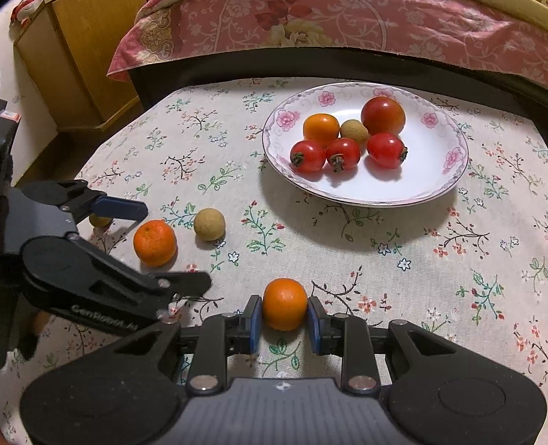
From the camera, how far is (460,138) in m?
0.19

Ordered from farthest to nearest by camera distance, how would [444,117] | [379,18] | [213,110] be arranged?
[213,110]
[379,18]
[444,117]

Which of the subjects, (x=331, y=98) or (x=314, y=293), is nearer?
(x=314, y=293)

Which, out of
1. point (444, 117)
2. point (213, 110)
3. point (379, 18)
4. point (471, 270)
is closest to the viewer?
point (471, 270)

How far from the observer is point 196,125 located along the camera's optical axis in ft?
1.04

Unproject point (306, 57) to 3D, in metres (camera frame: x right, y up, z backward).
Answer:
(0.042, 0.230, -0.321)

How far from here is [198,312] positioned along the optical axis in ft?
0.57

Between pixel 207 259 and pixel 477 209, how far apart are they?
0.23 meters

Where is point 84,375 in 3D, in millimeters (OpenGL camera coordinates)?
(-48, -37, -47)

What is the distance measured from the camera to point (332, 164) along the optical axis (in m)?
0.21

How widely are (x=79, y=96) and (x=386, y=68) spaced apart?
34.31 inches

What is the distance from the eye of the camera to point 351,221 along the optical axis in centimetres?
19.6

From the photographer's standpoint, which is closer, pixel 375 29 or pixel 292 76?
pixel 375 29

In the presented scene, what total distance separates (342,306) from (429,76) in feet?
1.01

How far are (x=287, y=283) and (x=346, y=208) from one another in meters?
0.09

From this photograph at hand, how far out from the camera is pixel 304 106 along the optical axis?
0.858 feet

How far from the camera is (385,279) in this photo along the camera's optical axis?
16.5cm

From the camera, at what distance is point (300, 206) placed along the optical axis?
8.38 inches

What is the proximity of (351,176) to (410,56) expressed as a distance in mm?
209

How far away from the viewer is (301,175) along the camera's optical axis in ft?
0.70

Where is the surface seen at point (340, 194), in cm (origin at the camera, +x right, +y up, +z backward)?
(5.1, 2.2, -20.3)

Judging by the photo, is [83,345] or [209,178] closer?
[83,345]

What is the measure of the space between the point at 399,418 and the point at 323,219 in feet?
0.55
